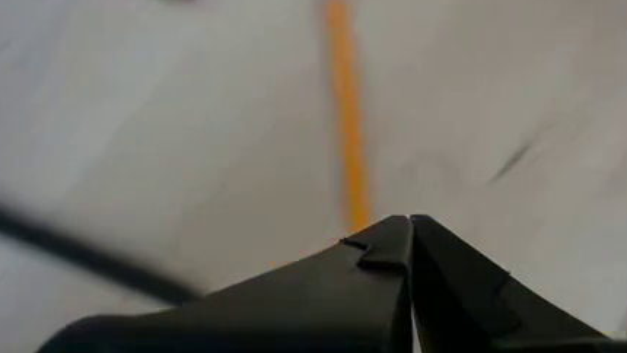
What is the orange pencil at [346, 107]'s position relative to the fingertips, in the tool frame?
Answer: Left by 1 cm, up by 0 cm, forward by 11 cm.
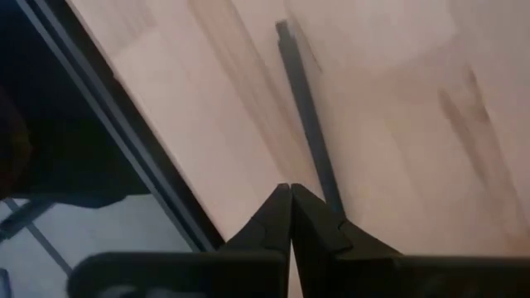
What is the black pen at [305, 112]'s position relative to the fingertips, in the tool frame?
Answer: Right by 1 cm, up by 2 cm, forward by 6 cm.
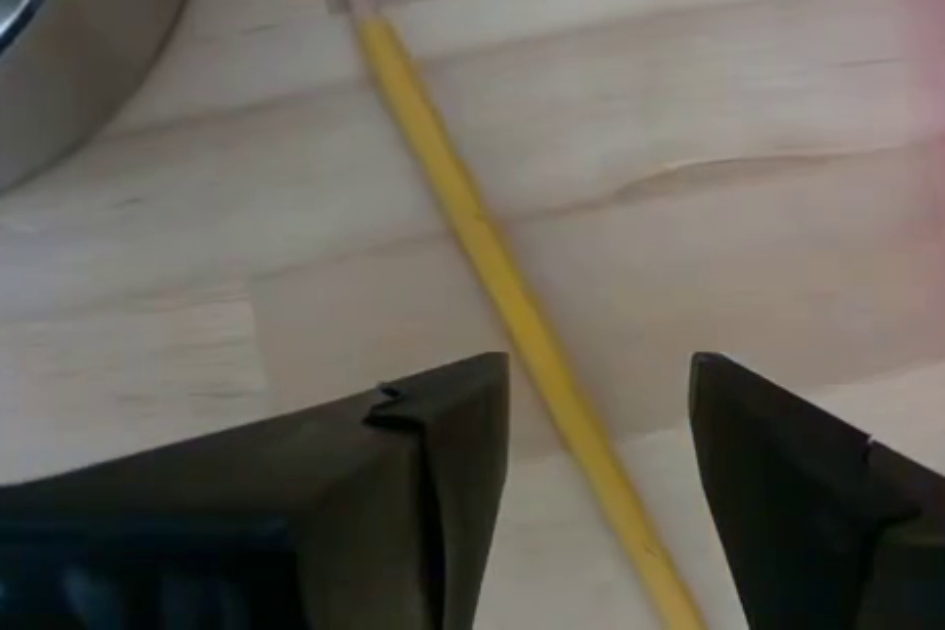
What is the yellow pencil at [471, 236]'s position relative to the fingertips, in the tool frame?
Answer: Left by 2 cm, up by 2 cm, forward by 3 cm.
